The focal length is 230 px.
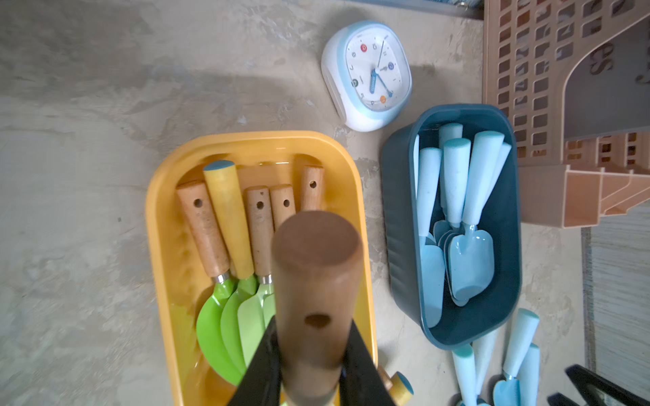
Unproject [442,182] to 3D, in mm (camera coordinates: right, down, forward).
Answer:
(157, -20, 289)

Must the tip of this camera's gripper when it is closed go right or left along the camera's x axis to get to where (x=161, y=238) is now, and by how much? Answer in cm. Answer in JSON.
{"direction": "left", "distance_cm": 10.6}

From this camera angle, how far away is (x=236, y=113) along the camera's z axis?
217mm

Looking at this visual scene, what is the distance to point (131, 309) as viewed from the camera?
0.20 metres

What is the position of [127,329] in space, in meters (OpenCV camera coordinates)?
(-0.169, 0.108, 0.200)

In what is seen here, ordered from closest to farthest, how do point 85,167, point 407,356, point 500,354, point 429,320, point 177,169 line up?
1. point 177,169
2. point 85,167
3. point 429,320
4. point 407,356
5. point 500,354

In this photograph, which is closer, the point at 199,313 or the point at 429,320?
the point at 199,313

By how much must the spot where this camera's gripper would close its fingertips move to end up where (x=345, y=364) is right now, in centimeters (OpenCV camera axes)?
(0.8, -0.6, -2.9)

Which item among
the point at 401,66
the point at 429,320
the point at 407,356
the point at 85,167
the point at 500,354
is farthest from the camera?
the point at 500,354

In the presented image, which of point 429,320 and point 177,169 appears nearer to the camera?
point 177,169

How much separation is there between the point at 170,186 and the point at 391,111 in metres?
0.22

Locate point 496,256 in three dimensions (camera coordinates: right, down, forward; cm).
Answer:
(24.2, 7.4, 30.9)

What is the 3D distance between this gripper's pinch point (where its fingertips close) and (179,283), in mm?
135

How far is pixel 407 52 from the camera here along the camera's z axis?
0.929ft

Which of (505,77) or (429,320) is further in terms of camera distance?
(505,77)

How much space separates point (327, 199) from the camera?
24.0 cm

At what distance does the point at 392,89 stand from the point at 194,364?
0.995ft

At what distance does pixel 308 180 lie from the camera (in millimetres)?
218

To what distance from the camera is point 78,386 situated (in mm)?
190

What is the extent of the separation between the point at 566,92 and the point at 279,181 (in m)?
0.37

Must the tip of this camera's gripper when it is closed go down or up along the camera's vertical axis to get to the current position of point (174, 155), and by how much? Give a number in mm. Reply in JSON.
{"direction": "up", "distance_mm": 77}

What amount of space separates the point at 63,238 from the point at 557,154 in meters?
0.51

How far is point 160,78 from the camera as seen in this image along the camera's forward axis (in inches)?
7.68

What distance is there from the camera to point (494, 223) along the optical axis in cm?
30.4

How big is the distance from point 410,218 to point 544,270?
15.07 inches

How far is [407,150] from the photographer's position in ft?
0.73

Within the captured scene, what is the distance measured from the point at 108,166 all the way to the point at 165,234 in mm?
85
